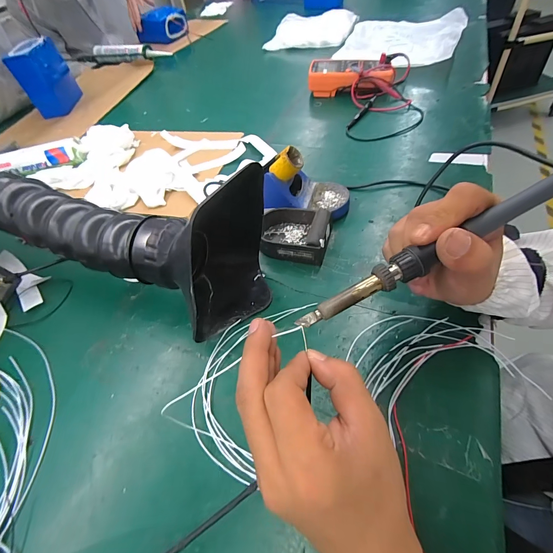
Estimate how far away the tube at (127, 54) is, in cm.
99.3
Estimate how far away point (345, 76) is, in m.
0.67
